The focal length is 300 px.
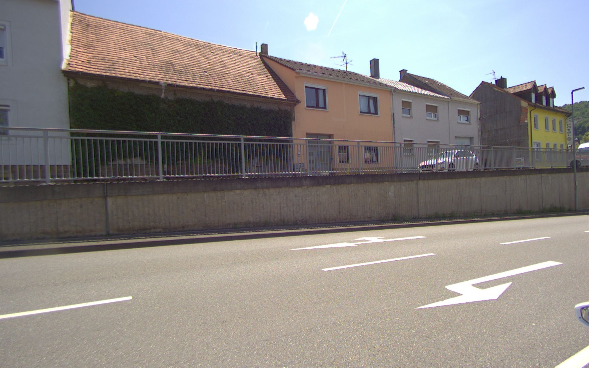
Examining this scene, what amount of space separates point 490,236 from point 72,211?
11444 millimetres

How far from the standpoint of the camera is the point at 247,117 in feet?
54.7

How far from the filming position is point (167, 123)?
14358mm

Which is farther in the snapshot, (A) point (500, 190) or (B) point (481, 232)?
(A) point (500, 190)

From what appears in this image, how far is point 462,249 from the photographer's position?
7.22m

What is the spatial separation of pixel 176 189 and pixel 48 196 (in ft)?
9.26

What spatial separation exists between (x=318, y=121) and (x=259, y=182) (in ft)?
35.7

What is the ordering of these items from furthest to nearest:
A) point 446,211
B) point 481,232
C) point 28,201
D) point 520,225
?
point 446,211
point 520,225
point 481,232
point 28,201

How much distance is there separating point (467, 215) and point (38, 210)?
1596cm

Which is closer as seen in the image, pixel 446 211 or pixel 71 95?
pixel 71 95

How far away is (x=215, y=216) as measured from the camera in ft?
30.0

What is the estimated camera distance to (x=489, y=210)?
16.7 metres

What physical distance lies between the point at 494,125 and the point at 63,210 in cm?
4456

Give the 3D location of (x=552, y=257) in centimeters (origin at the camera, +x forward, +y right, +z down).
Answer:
(654, 553, 149)

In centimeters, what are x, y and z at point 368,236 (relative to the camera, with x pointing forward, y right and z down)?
(885, 210, 141)

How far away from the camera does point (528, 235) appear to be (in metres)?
9.48

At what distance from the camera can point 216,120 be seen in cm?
1564

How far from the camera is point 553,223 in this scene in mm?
12901

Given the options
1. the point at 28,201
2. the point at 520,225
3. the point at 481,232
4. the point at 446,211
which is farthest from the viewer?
the point at 446,211

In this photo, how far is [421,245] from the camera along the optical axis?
763 centimetres

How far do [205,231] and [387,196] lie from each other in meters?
7.83

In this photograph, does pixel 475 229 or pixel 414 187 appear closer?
pixel 475 229

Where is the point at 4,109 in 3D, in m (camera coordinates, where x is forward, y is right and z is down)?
(11.60, -11.21, -2.82)
